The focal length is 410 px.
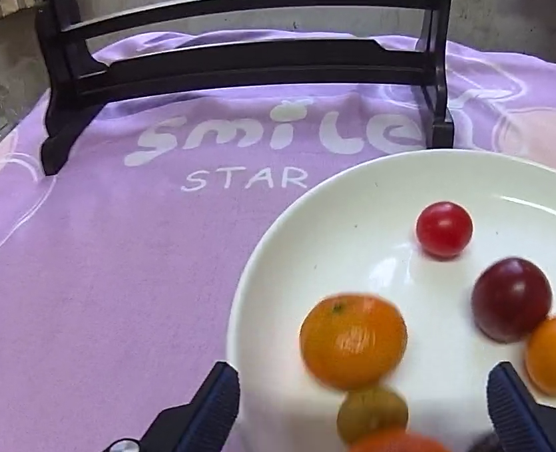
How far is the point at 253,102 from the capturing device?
359mm

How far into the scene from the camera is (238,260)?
227 millimetres

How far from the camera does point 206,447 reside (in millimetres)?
86

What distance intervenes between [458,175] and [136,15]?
0.293 meters

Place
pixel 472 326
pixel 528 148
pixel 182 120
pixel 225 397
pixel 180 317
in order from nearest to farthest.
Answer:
pixel 225 397 → pixel 472 326 → pixel 180 317 → pixel 528 148 → pixel 182 120

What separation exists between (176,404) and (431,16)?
0.316 m

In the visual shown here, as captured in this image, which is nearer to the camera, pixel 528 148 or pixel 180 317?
pixel 180 317

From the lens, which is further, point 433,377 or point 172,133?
point 172,133

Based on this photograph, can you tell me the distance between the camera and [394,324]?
5.78 inches

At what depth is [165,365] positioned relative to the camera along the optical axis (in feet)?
0.612

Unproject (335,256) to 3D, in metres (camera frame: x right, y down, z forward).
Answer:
(0.030, 0.016, 0.211)

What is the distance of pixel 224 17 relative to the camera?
35.70 inches

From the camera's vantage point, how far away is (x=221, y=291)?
0.704ft

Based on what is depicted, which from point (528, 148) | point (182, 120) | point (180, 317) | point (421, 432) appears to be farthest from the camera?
point (182, 120)

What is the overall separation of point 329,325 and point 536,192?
0.171m

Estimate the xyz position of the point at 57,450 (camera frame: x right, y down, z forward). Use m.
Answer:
(-0.114, 0.102, 0.157)

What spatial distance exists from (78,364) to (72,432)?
0.123ft

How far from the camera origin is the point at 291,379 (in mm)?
163

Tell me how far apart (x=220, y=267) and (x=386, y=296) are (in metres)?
0.091

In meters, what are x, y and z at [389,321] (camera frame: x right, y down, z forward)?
(0.042, 0.036, 0.147)

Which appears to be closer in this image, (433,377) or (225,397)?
(225,397)

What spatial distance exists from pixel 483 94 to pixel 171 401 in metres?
0.362

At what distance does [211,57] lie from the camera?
13.41 inches
